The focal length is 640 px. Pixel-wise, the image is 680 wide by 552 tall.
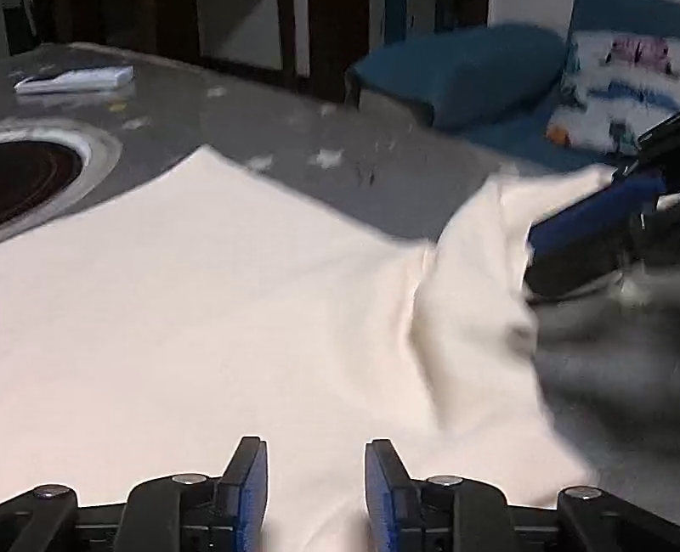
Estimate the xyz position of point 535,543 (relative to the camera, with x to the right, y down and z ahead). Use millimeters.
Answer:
(32, 43, 94)

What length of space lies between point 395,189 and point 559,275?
0.683 ft

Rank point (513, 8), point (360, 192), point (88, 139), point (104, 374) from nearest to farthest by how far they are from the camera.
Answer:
point (104, 374)
point (360, 192)
point (88, 139)
point (513, 8)

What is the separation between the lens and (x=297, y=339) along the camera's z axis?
25.1 cm

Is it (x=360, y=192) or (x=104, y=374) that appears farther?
(x=360, y=192)

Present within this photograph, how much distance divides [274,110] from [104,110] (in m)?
0.168

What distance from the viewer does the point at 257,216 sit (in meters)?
0.339

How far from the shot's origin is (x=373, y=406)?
0.219 m

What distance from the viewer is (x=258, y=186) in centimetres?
36.7

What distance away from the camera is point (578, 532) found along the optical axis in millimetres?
80

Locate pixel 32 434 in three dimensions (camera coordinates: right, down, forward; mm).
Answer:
(-111, 57, 206)

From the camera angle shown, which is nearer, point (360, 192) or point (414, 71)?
point (360, 192)

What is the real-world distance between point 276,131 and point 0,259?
0.779ft

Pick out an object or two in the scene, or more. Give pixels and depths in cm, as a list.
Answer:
- remote (74, 81): 63.6 cm
- cream T-shirt (142, 315): 26.8 cm
- blue sofa (490, 77): 135.4 cm

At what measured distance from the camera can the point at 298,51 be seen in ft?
8.647

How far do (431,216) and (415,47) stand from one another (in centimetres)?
109.1

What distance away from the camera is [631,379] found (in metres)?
0.233

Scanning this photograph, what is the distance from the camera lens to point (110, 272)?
0.297m
